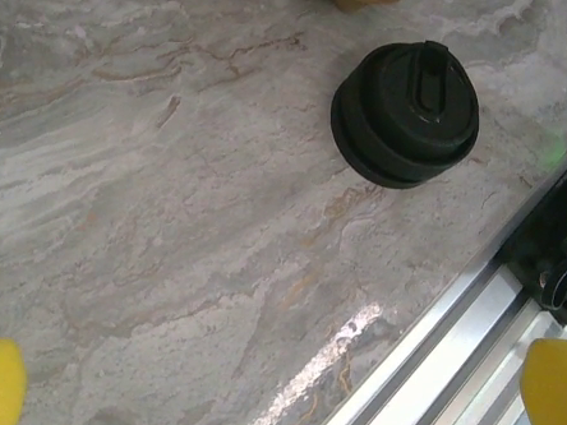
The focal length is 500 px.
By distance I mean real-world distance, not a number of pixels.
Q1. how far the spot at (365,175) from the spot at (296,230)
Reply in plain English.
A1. The estimated distance from the spot at (296,230) to the spot at (365,175) is 2.4 inches.

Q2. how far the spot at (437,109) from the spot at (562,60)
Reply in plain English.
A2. The estimated distance from the spot at (562,60) to the spot at (437,109) is 7.6 inches.

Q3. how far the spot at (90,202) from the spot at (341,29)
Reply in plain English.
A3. The estimated distance from the spot at (341,29) to the spot at (90,202) is 8.2 inches.

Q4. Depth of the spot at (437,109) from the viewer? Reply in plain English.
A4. The spot at (437,109) sits 12.0 inches from the camera.

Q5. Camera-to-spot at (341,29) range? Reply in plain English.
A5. The spot at (341,29) lies at roughly 13.9 inches from the camera.

